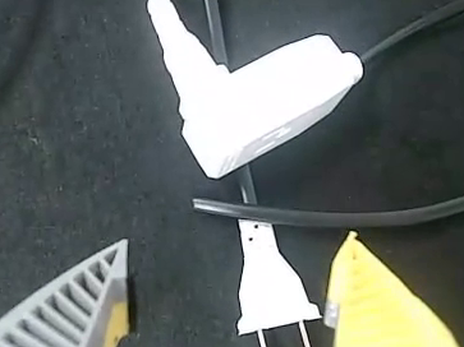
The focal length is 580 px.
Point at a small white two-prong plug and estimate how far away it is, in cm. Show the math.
Location: (278, 297)
Edge pixels: (240, 299), (310, 301)
Span in pixels = sqrt((310 - 240)^2 + (301 - 299)^2) = 70 px
Physical span ≈ 2.1 cm
Distance from the camera = focal length * physical span / span in pixels = 580 * 2.1 / 70 = 17.4 cm
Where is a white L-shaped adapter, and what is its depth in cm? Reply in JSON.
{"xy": [260, 100], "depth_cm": 16.9}
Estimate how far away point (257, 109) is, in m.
0.169
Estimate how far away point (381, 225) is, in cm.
18.6
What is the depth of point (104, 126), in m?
0.198
